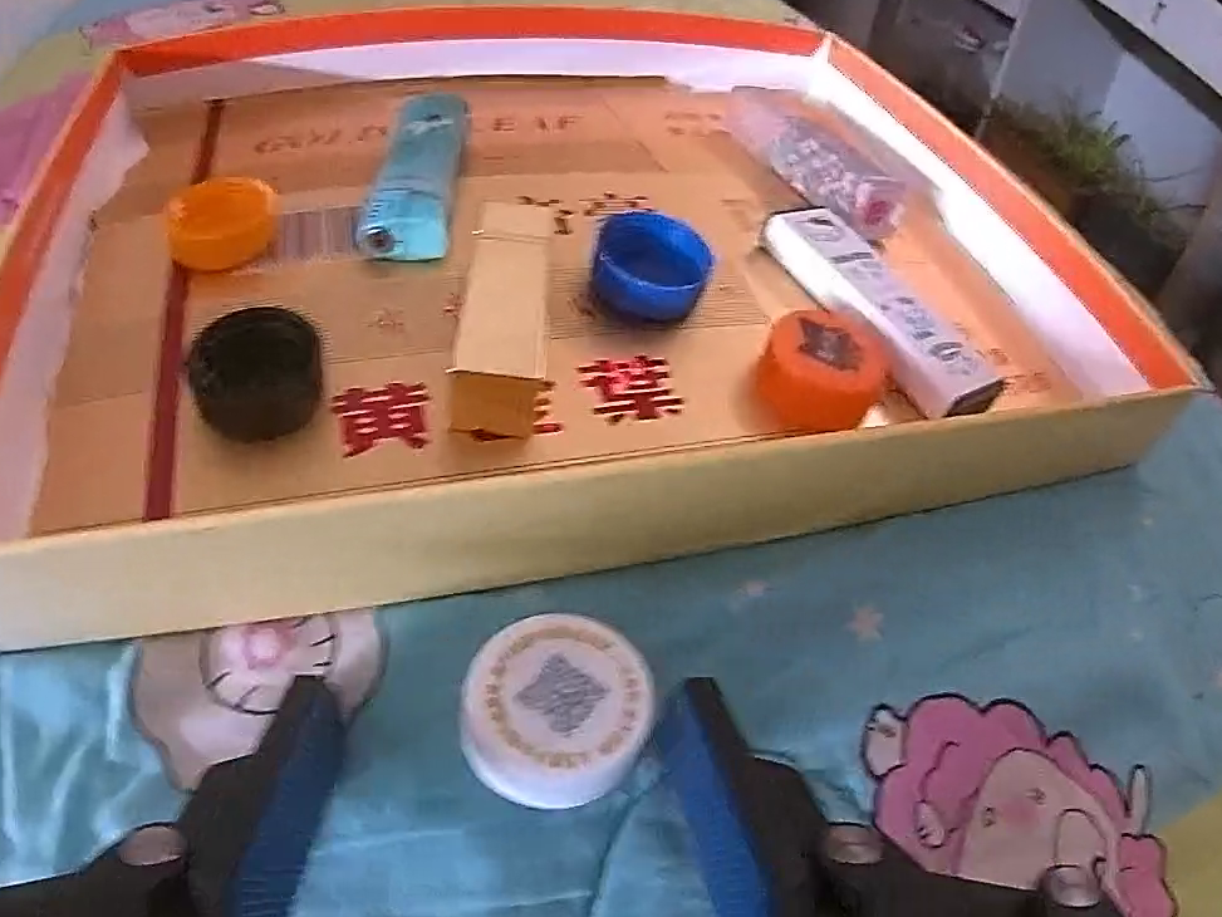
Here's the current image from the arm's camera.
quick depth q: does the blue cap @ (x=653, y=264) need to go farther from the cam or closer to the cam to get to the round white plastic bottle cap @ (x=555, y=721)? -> Closer.
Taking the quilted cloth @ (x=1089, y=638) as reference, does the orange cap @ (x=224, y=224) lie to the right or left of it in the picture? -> Left.
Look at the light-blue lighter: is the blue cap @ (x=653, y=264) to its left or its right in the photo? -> Right.
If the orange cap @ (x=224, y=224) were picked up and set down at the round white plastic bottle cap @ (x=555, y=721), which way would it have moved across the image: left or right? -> Right.
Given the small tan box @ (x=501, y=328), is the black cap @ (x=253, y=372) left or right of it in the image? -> Left.
